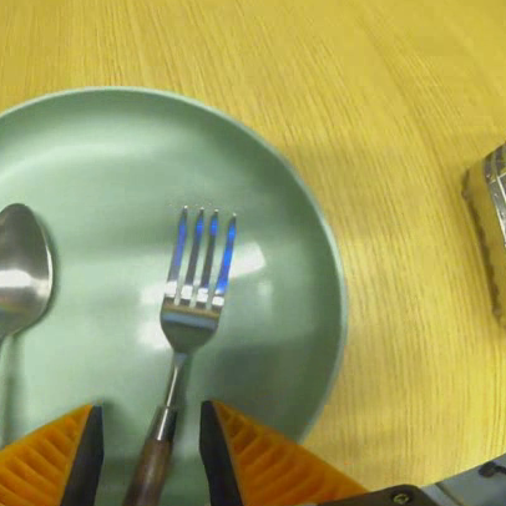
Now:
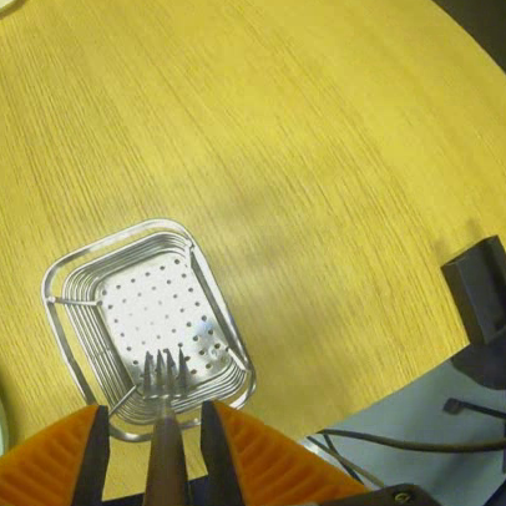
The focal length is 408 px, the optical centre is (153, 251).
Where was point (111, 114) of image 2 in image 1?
[438, 23]
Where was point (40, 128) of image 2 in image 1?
[367, 6]
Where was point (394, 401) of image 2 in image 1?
hidden
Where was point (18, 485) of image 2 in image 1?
on the gripper
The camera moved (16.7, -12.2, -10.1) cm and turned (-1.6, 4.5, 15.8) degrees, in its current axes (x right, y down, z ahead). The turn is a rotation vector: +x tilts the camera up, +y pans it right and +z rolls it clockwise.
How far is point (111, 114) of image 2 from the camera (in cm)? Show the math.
In image 1: (438, 23)
Lens distortion: too large to triangulate
Depth by eye ≈ 30.8 cm
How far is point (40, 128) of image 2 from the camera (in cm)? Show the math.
In image 1: (367, 6)
Lens distortion: too large to triangulate
Depth by eye ≈ 31.4 cm
